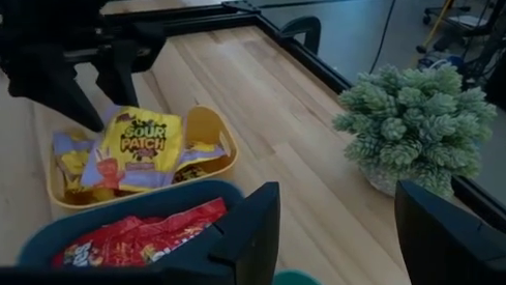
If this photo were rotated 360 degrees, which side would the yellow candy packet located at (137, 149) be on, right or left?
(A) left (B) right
(A) left
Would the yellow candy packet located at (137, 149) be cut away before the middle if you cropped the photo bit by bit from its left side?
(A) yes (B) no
(A) yes
